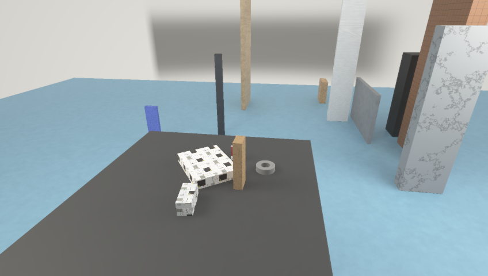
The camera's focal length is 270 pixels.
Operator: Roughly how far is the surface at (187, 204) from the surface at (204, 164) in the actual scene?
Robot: 210 mm
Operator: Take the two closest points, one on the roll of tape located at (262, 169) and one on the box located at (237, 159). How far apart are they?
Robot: 62 mm
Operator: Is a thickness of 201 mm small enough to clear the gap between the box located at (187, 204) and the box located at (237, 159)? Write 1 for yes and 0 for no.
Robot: 0
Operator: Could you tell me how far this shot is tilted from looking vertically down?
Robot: 66°
